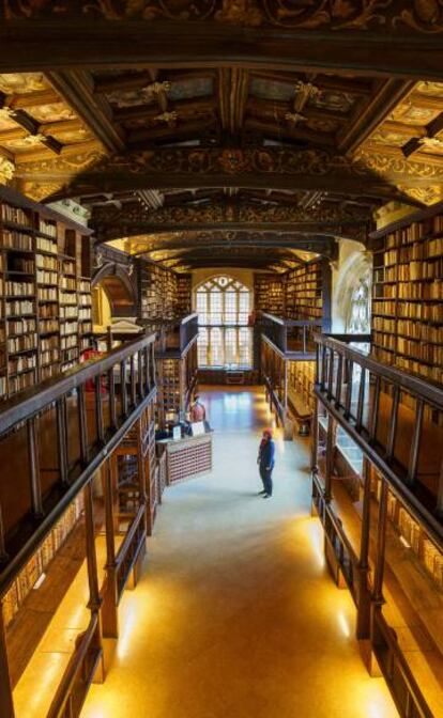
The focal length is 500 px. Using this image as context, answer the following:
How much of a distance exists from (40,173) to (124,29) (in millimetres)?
3328

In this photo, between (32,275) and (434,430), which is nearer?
(434,430)

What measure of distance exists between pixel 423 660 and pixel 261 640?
1583 millimetres

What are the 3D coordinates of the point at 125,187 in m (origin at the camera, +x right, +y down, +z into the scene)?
(-1.10, -1.98, 5.74)

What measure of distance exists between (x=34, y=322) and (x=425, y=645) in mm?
5227

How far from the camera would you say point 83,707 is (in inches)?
158

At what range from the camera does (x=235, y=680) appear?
4277 mm

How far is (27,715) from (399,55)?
192 inches

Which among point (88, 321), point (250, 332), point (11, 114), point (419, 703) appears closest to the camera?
point (419, 703)

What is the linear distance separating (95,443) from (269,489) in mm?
4765

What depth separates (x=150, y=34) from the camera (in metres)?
2.93

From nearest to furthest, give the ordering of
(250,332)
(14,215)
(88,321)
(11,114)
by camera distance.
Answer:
(11,114), (14,215), (88,321), (250,332)

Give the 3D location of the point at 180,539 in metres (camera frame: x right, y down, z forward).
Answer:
(-0.56, 2.46, 6.81)

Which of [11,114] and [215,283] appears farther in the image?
[215,283]

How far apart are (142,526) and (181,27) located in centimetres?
526

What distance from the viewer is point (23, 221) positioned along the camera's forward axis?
233 inches

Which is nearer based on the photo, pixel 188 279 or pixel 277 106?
pixel 277 106

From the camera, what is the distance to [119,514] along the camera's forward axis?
629 centimetres

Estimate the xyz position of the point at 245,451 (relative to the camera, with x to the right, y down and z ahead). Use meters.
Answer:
(0.52, 2.02, 10.87)

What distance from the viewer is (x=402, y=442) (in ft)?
13.5

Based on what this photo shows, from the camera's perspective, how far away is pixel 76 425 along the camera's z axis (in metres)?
4.69

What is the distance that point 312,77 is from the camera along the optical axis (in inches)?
163

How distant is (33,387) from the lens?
2.70 meters
